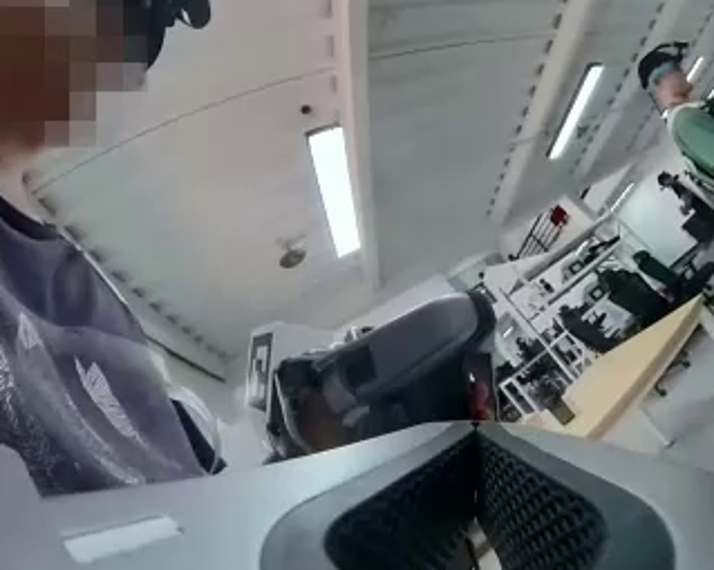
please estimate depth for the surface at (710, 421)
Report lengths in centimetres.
124 cm.
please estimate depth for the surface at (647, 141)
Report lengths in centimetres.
361 cm.
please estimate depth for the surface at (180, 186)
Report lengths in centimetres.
203 cm.
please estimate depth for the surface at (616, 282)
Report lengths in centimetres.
324 cm.
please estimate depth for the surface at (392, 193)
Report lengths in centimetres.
304 cm.
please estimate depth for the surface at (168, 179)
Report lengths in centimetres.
196 cm.
